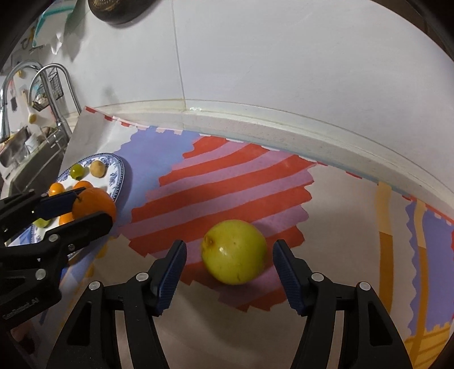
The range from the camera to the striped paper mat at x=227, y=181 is 20 cm.
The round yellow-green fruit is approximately 4 cm in width.
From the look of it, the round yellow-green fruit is 10 cm from the camera.
